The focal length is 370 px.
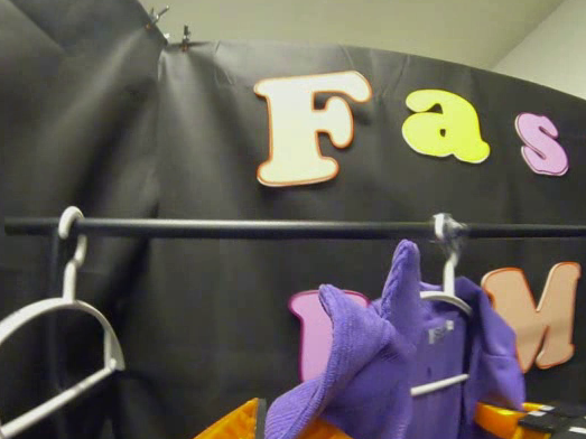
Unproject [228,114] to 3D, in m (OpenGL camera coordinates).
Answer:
(-0.142, 0.266, -0.759)

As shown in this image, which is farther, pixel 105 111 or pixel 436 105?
pixel 436 105

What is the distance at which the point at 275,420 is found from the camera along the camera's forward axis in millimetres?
111

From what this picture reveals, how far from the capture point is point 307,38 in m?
1.881

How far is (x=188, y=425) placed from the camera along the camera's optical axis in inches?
19.70

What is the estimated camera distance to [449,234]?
1.018ft

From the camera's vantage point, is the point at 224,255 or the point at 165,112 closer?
the point at 224,255

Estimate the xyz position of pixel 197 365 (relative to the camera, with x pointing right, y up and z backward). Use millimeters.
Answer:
(-160, -281, -546)

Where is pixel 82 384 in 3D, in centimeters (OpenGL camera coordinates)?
(-19.1, -17.1, -25.4)

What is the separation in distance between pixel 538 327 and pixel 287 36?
2.021 m

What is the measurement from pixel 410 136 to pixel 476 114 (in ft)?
0.726

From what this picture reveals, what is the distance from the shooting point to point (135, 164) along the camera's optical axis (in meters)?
0.597

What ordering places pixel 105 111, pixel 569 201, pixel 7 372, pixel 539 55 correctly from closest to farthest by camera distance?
pixel 7 372, pixel 105 111, pixel 569 201, pixel 539 55

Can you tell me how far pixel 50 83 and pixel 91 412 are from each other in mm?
567

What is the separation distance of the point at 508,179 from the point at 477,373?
0.584 m

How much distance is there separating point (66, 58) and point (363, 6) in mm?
1701

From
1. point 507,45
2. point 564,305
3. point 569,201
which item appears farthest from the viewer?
point 507,45

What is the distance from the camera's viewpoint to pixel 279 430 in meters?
0.103

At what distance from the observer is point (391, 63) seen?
83.7 cm

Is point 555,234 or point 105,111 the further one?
point 105,111

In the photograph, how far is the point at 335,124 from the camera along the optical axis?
0.736 meters

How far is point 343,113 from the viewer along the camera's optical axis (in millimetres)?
742

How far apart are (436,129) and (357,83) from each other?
0.214 m
